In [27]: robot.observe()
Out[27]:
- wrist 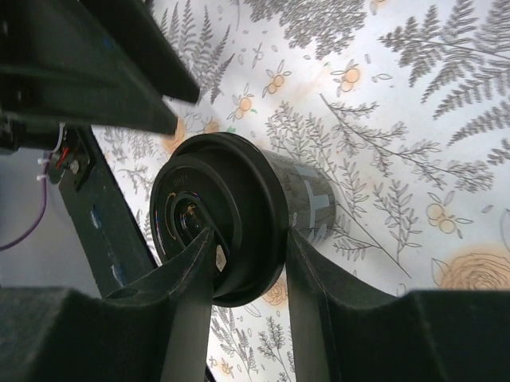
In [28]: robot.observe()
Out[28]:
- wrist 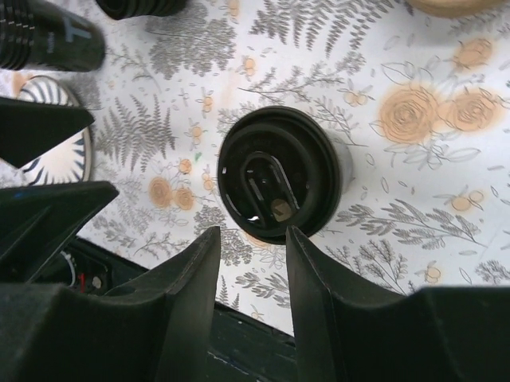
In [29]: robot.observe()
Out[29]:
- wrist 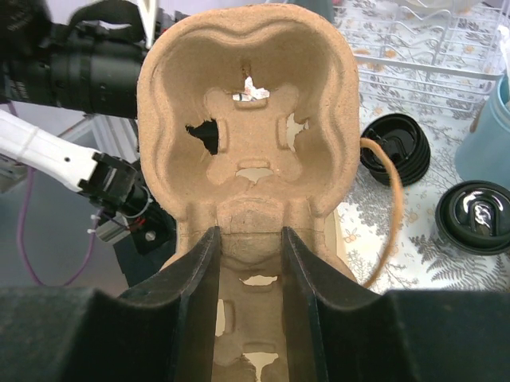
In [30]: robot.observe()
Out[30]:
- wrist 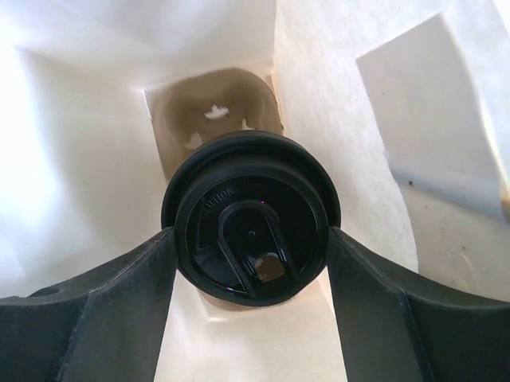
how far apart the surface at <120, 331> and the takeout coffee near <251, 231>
7.0 centimetres
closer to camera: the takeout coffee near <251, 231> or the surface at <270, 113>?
The takeout coffee near <251, 231>
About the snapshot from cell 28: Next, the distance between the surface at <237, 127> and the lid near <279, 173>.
4.5 centimetres
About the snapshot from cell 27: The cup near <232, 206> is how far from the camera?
13.1 centimetres
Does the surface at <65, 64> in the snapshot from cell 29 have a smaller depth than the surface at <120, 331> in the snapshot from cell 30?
No
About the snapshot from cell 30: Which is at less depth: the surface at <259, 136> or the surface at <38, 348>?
The surface at <38, 348>
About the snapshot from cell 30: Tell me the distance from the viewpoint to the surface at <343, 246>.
11.9 centimetres
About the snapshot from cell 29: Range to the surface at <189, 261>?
9.8 centimetres
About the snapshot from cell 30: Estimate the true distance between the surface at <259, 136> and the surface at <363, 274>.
7.3 centimetres
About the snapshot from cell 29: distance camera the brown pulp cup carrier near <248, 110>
18.6 centimetres
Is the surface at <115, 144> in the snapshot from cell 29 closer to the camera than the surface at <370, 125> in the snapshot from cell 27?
No
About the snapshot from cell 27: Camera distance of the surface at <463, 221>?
17.7 centimetres
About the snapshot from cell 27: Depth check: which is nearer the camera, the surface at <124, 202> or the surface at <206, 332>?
The surface at <206, 332>
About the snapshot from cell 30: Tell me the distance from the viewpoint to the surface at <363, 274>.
9.6 centimetres
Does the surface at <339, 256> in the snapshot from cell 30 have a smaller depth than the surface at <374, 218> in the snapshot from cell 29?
Yes
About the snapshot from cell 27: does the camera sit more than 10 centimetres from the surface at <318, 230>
Yes
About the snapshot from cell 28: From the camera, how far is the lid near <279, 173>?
18.8 centimetres
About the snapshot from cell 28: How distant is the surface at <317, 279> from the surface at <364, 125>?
20.8 centimetres
